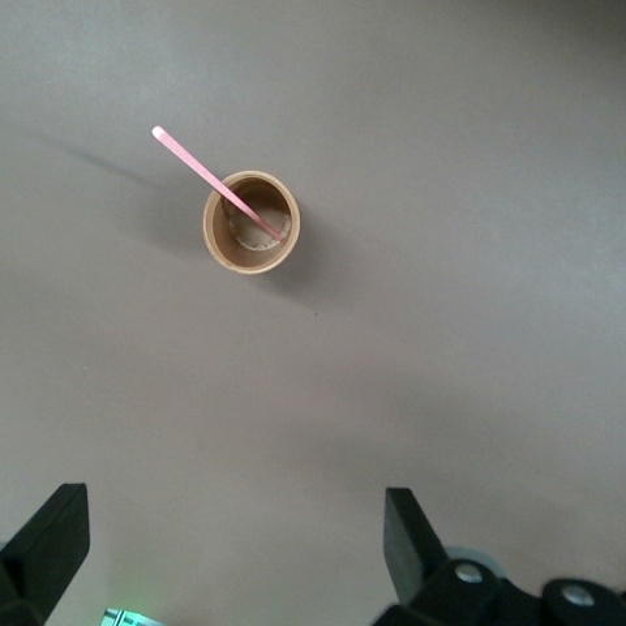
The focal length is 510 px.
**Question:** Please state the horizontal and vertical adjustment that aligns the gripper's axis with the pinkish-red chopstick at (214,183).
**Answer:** 3.5 cm to the left, then 13.7 cm up

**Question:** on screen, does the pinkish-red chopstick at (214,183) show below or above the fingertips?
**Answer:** above

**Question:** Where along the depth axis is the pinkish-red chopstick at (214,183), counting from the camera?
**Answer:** about 40.8 cm

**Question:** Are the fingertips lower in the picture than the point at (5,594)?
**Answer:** no

